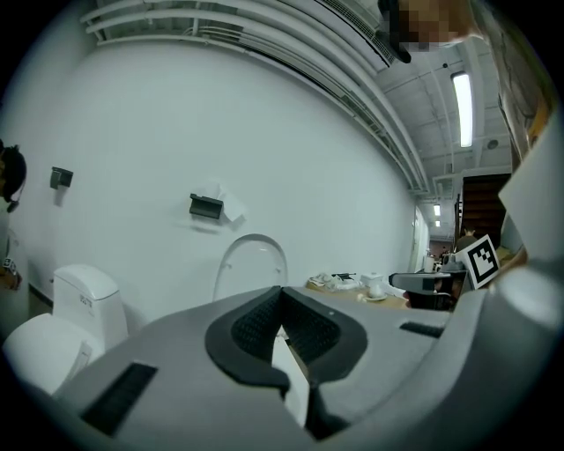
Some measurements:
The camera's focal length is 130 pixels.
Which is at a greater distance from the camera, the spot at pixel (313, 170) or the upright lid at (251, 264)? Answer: The spot at pixel (313, 170), I'd say.
